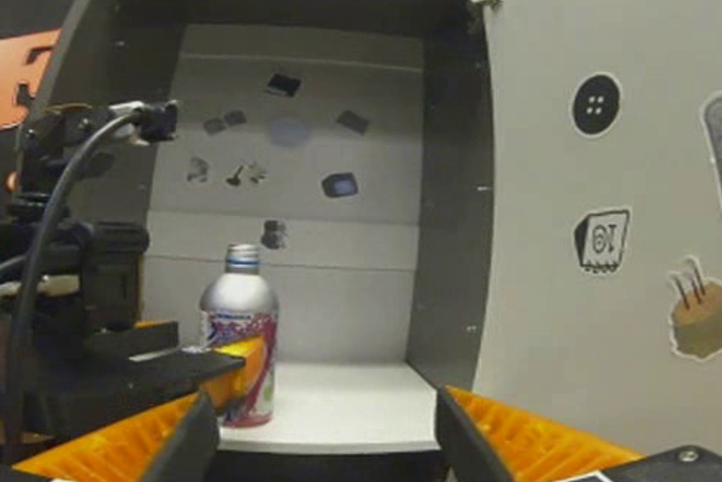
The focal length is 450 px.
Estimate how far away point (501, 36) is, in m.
0.33
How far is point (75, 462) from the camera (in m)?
0.09
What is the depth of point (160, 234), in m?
0.63
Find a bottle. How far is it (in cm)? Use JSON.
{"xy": [235, 303], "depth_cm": 37.3}
